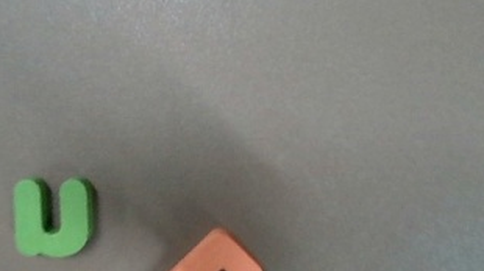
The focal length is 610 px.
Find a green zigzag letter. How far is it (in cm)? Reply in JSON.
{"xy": [36, 235], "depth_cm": 18.8}
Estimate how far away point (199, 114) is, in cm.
18.6
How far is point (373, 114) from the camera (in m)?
0.181
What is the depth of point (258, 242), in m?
0.189
